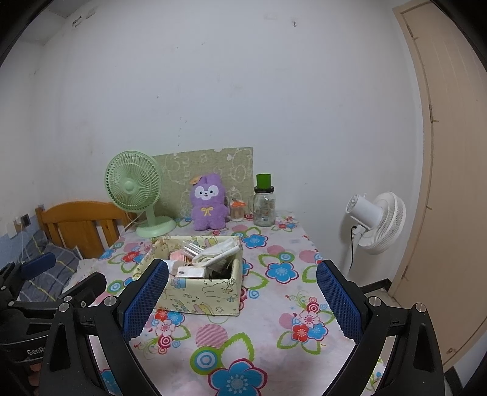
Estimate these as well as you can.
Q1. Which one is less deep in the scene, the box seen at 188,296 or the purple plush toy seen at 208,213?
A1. box

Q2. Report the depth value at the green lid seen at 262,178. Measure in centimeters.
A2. 63.6

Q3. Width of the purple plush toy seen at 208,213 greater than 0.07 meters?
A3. yes

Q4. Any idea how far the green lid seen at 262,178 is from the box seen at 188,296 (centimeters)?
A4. 45.9

